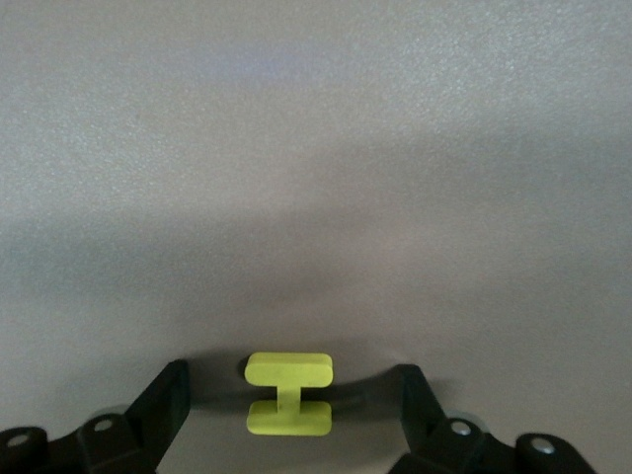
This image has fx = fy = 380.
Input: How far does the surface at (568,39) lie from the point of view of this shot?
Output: 11.9 cm.
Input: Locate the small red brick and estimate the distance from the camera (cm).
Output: No small red brick in view, so I can't say.
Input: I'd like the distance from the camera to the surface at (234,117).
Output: 12.5 cm.
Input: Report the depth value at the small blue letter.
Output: I can't spot any small blue letter.
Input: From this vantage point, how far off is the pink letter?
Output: I don't see any pink letter in this image.
